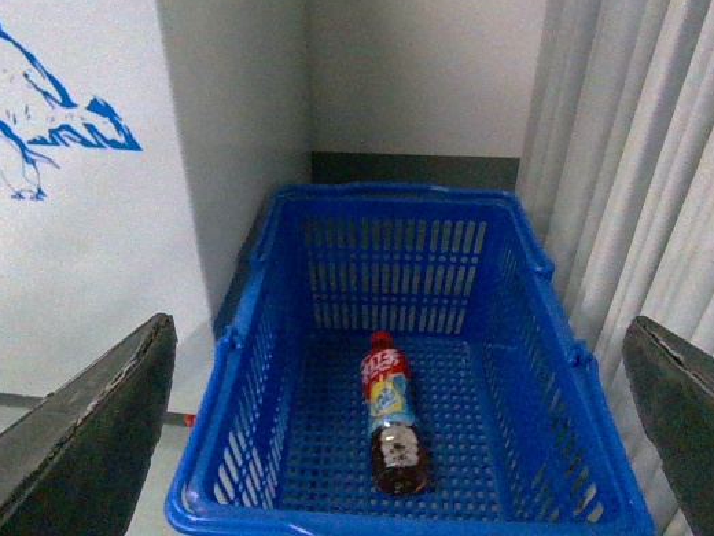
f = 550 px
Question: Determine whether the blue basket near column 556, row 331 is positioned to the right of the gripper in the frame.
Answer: Yes

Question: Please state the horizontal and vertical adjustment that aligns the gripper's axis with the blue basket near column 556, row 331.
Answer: 17.4 cm right, 26.4 cm down.

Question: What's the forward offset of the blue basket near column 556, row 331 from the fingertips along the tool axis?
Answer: 29.1 cm forward.

